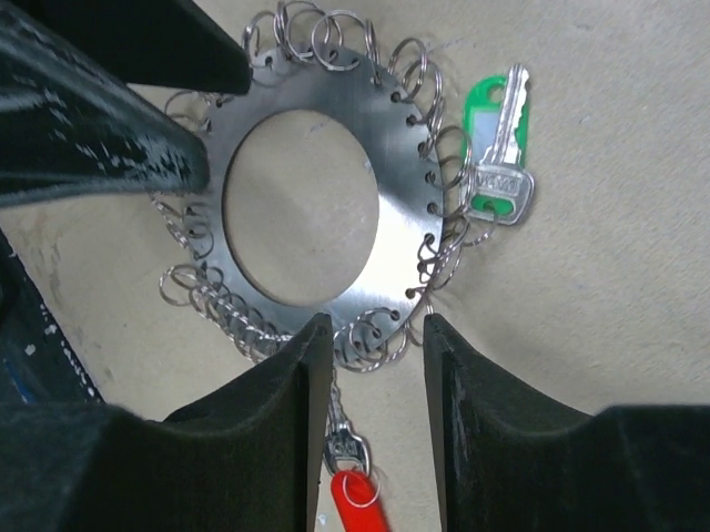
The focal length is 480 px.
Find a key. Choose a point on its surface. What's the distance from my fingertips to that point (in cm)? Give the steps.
Where the fingertips would meet: pixel (377, 323), depth: about 15.0 cm
Key: pixel (503, 193), depth: about 16.8 cm
Forward = object depth - fingertip depth = 16.8 - 15.0 = 1.8 cm
Right of the fingertips: about 4.4 cm
Down from the fingertips: about -4.3 cm
Distance = sqrt(forward^2 + right^2 + down^2) = sqrt(1.8^2 + 4.4^2 + (-4.3)^2) = 6.4 cm
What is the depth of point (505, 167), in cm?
16.7
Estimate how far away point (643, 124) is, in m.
0.149
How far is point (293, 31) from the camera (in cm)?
20.5
